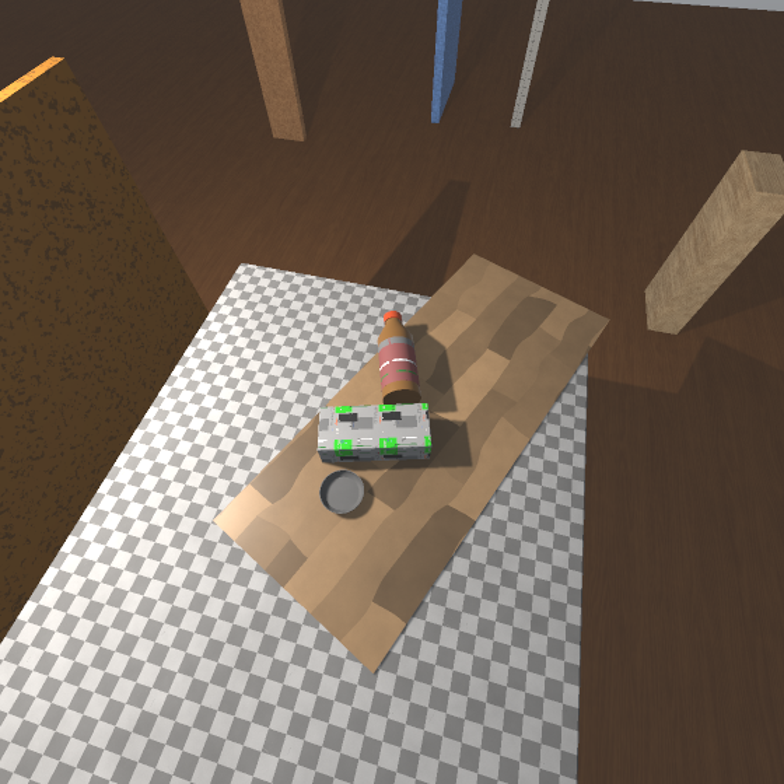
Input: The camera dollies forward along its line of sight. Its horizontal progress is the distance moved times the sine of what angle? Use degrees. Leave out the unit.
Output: 31
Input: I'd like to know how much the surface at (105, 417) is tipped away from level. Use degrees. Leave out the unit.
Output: 90
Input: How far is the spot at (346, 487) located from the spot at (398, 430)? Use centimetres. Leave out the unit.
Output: 11
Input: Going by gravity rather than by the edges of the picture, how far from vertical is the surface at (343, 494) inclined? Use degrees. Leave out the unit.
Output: 90
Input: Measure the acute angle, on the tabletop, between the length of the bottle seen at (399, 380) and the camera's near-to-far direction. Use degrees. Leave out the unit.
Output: 4
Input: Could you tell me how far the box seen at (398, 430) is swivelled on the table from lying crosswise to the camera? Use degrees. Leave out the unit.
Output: 2
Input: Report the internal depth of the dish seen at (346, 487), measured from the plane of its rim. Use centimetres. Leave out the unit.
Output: 1
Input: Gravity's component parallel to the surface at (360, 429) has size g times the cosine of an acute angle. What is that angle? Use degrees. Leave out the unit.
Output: 90
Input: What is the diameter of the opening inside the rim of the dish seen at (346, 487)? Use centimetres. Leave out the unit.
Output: 6
